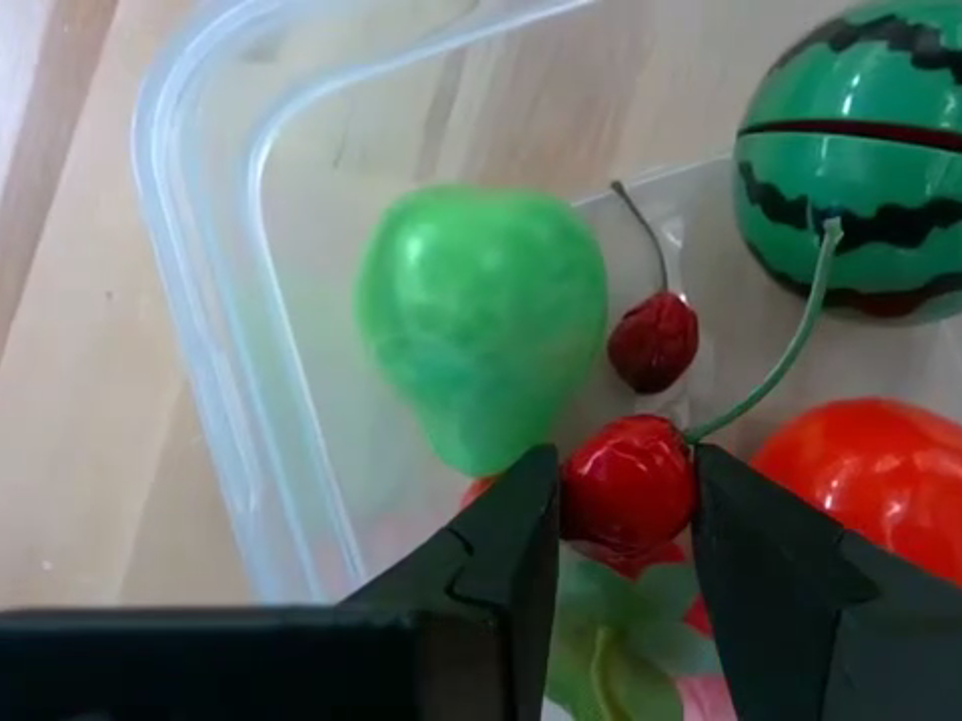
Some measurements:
Query: What distance is the red tomato-like fruit seen at (x=896, y=491) from the camera at? Round it. Use a full sentence.
Result: The red tomato-like fruit seen at (x=896, y=491) appears at a camera distance of 11 centimetres.
Query: Depth reading at the green fruit seen at (x=482, y=323)? Round it. Use a full sentence.
Result: The green fruit seen at (x=482, y=323) sits 11 centimetres from the camera.
Query: How wide does the hand have to open to take the green fruit seen at (x=482, y=323)? Round it. Use a full sentence.
Result: For the green fruit seen at (x=482, y=323), the width is 5 centimetres.
Query: What is the distance between the red cherry seen at (x=630, y=481) and the striped watermelon ball seen at (x=912, y=149), measured point to point? Round it. Use a full sentence.
Result: The striped watermelon ball lies at a distance from the red cherry of about 7 centimetres.
Query: Please report the distance between the lens and the striped watermelon ball. Round it. Use a full sentence.
Result: The camera is separated from the striped watermelon ball by 10 centimetres.
